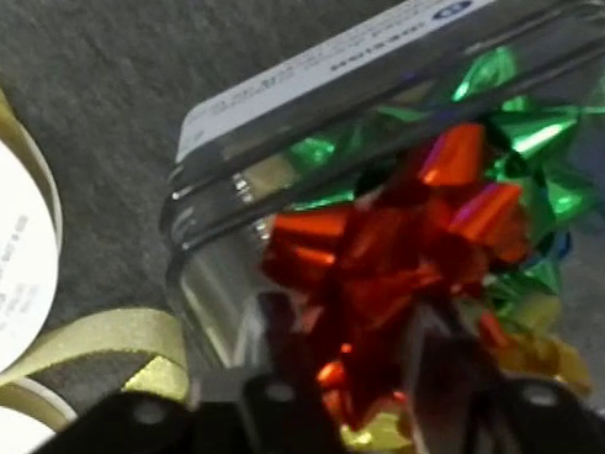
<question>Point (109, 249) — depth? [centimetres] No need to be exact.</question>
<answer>Looks like 27 cm.</answer>
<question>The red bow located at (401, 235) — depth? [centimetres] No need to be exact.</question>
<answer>Looks like 17 cm.</answer>
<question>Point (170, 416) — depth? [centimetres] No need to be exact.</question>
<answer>Looks like 12 cm.</answer>
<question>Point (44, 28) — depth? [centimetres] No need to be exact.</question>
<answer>Looks like 24 cm.</answer>
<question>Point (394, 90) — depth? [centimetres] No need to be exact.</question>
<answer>Looks like 19 cm.</answer>
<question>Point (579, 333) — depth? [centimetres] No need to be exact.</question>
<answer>Looks like 22 cm.</answer>
